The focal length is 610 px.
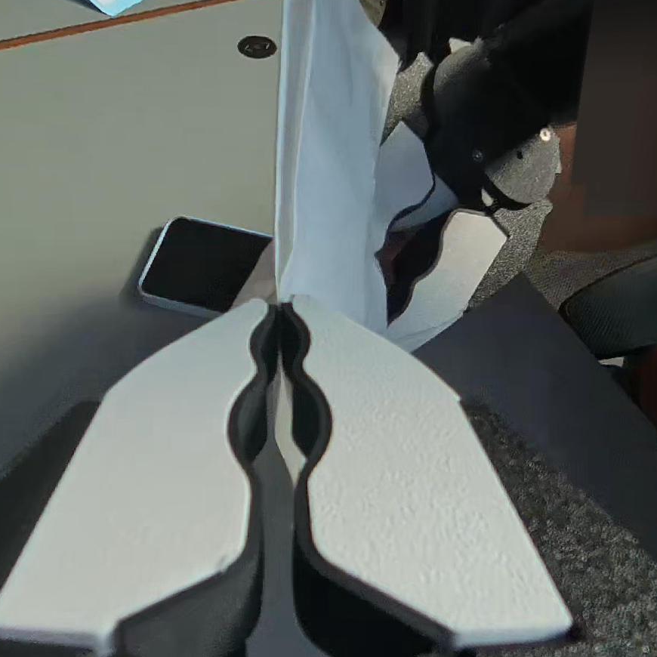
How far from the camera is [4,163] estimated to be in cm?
44.3

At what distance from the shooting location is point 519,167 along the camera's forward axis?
0.874 ft

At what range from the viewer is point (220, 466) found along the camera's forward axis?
0.082 meters

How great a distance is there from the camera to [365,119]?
170 millimetres

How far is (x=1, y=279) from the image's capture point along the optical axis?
387 mm

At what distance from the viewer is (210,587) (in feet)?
0.218

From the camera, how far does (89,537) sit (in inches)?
2.78

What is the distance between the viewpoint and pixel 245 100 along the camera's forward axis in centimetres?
51.6

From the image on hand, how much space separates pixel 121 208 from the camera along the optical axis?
433 mm
